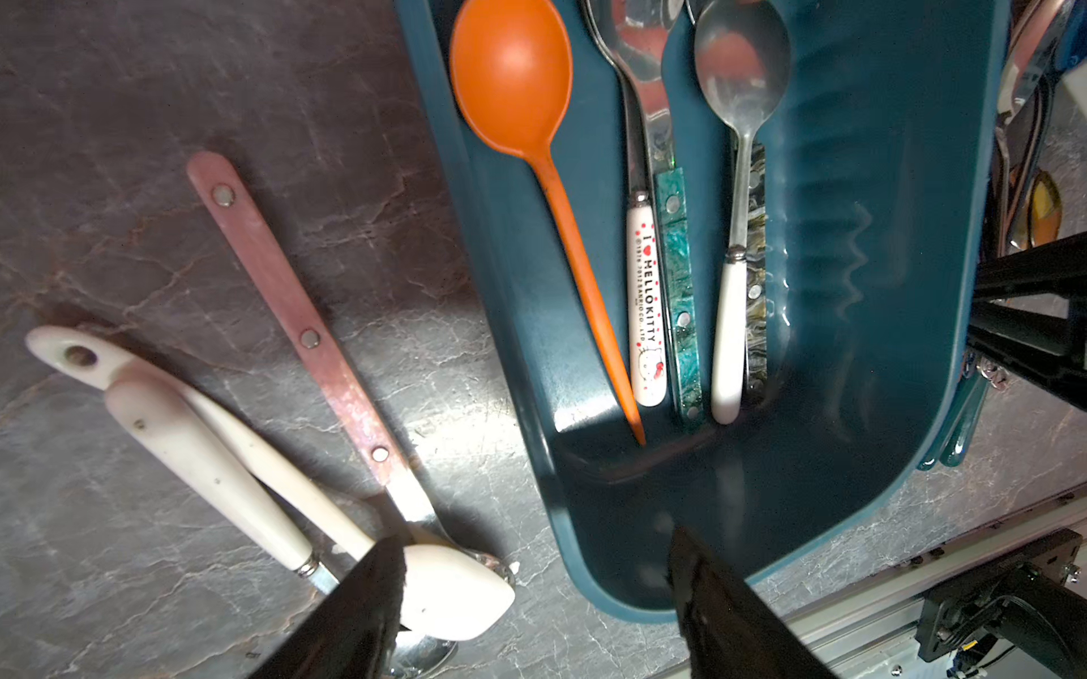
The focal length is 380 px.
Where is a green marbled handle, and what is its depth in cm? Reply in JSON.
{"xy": [685, 373], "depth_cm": 17.5}
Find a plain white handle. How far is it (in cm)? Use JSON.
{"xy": [730, 340], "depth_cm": 17.4}
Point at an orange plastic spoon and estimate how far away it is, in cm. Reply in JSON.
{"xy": [511, 60], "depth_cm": 11.8}
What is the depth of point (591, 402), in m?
0.174
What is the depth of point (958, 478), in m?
0.292
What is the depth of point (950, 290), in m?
0.138
